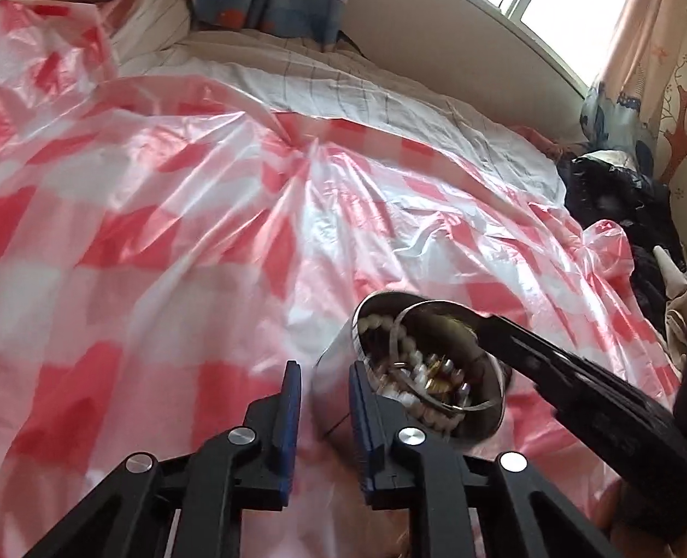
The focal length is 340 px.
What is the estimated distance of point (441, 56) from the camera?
35.01 inches

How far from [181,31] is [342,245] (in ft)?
2.038

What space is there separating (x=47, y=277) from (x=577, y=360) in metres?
0.270

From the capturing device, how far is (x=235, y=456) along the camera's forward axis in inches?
2.68

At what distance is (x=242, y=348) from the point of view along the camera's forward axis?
146mm

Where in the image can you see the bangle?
[427, 358]

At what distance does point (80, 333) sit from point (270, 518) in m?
0.117

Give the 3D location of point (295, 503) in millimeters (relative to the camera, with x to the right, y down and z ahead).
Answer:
(-19, 97, 122)

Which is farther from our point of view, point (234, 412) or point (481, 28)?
point (481, 28)

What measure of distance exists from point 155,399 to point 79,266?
3.44 inches

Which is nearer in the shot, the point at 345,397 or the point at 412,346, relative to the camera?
the point at 345,397

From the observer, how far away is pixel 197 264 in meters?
0.159

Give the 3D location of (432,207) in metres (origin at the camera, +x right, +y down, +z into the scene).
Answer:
(0.104, -0.083, 0.378)

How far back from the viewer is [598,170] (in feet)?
2.206

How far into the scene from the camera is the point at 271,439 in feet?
0.257

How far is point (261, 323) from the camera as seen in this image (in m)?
0.164

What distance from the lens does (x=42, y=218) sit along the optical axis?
0.141 m

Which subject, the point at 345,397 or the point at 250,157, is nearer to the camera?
the point at 345,397
